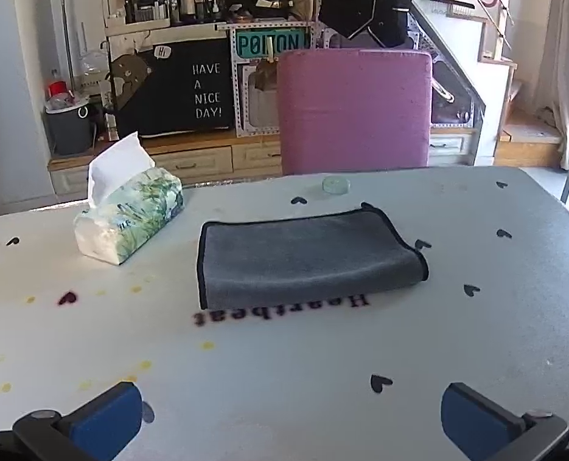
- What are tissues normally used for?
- Wiping or blowing your nose.
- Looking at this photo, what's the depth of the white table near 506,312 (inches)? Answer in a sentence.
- The white table near 506,312 lies at roughly 22 inches from the camera.
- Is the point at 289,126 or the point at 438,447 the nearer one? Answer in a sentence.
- Looking at the point at 289,126 and the point at 438,447, what sits nearer the lens is the point at 438,447.
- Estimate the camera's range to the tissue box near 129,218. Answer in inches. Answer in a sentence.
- The photo places the tissue box near 129,218 at a depth of 25 inches.
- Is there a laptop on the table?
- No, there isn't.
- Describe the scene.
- A pale table with a heart pattern holds a grey cloth with dark edging, a tissue pack and a small round greenish item. A pink chair back stands at the far side of the table. Behind it are drawers, a blackboard with white lettering and various household items.
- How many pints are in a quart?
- There are 2 pints in a quart.
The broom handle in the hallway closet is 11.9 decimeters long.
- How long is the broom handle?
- The broom handle is 11.9 decimeters long.
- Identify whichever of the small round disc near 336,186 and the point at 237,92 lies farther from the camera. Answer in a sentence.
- Depth comparison of the small round disc near 336,186 and the point at 237,92: the farther is the point at 237,92.
